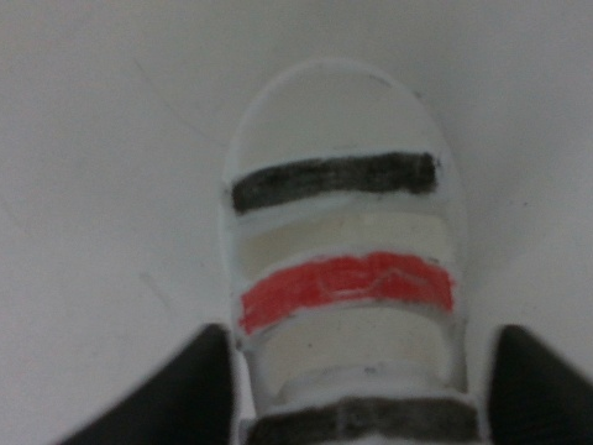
Assess if the surface at column 392, row 181 is at a larger distance from the camera than the surface at column 389, row 29. Answer yes or no.

No.

Let me know the depth of the surface at column 117, row 134. [centimeters] Reply in plain English.

Somewhere near 15 centimetres.

How much distance separates the camera from the surface at column 323, row 85 in centimeters? Reply in plain English.

Looks like 11 centimetres.

Tell me how far into the scene the surface at column 540, row 78 sits, measured from the camera. [centimeters] Reply in plain English.

14 centimetres or so.

